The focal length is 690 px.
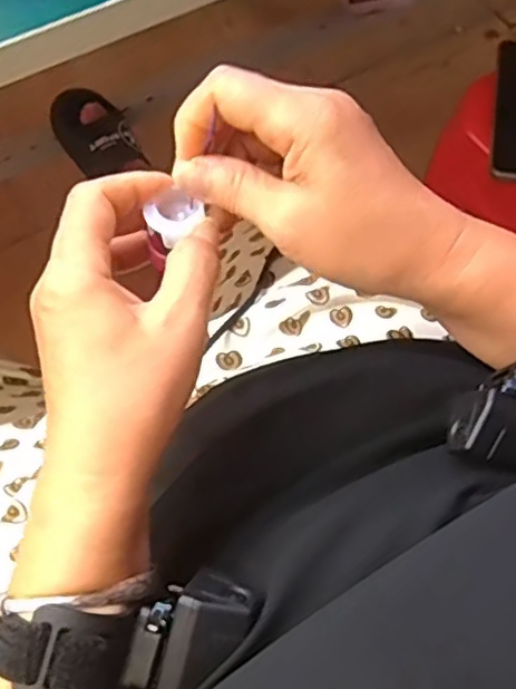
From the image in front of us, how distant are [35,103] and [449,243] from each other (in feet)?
3.944

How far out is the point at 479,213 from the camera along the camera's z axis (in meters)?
0.646

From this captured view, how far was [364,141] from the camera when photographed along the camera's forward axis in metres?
0.283

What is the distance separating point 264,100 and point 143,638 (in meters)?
0.217

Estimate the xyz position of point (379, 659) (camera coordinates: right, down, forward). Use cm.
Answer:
(4.0, 10.4, 22.0)

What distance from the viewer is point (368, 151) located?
28.3cm

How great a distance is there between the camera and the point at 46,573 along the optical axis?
257 mm

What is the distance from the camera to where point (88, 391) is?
0.266m

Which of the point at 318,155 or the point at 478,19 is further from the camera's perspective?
the point at 478,19

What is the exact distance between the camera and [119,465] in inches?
10.34

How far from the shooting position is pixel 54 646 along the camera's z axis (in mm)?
244

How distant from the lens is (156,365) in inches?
10.68

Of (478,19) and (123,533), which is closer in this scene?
(123,533)

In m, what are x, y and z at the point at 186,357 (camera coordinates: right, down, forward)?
(-0.028, 0.006, 0.279)

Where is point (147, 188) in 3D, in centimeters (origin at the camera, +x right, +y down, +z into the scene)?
(-4.8, -6.8, 31.6)

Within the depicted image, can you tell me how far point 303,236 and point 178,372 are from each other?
0.245 ft

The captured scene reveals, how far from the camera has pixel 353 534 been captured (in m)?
0.293

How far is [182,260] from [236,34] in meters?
1.221

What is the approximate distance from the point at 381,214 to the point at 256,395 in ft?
0.434

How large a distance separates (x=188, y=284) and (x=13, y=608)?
0.141 meters
